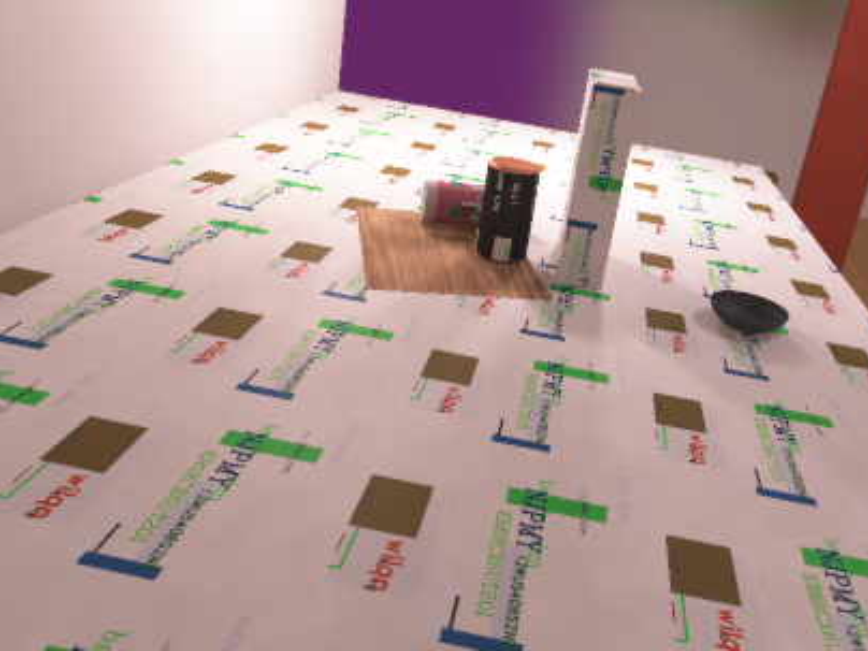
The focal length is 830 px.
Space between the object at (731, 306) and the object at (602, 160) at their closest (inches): 5.0
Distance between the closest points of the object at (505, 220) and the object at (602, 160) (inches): 1.6
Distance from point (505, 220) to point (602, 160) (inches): 5.6
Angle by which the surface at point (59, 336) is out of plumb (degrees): 90
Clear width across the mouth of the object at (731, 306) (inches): 3.5
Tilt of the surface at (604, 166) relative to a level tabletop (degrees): 90
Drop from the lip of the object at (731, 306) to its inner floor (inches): 0.8
